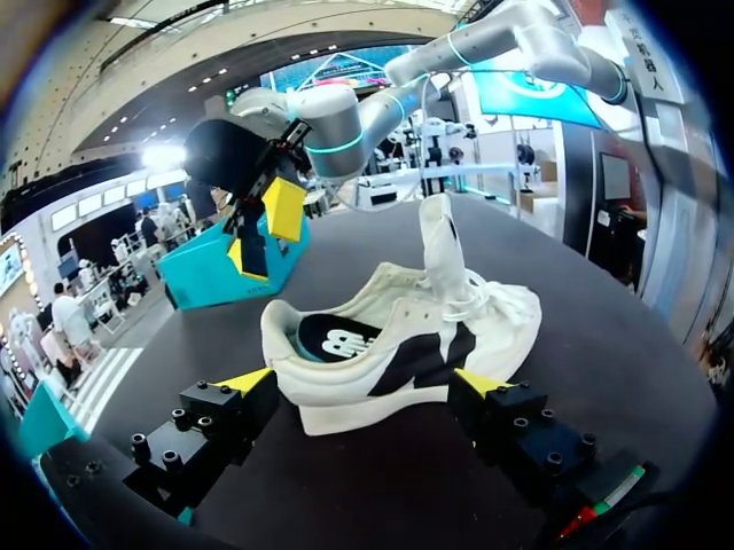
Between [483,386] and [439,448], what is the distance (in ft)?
0.413

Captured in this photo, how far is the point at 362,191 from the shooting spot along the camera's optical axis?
2.070 metres

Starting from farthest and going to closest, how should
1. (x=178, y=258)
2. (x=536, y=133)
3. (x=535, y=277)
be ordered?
1. (x=536, y=133)
2. (x=178, y=258)
3. (x=535, y=277)

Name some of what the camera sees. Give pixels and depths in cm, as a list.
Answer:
- white logo [342,339]: 19.8 cm

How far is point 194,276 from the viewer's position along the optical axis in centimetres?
43.7

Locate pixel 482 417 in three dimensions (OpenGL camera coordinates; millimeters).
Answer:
(44, -52, -73)

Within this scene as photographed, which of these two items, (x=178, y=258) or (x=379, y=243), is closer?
(x=178, y=258)

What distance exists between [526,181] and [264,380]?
348.2cm

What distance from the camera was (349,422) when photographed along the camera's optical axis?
19.0 cm

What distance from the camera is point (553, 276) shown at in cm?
33.0

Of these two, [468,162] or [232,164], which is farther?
[468,162]

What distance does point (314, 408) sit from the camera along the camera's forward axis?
0.188 m

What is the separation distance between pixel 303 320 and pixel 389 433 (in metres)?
0.127

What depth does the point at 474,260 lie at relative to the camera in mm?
436

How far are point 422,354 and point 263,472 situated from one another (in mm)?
182

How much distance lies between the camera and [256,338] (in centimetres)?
34.4

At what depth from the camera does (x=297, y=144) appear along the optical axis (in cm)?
17.8

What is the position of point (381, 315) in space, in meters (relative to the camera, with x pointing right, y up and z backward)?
(0.015, -0.032, -0.221)
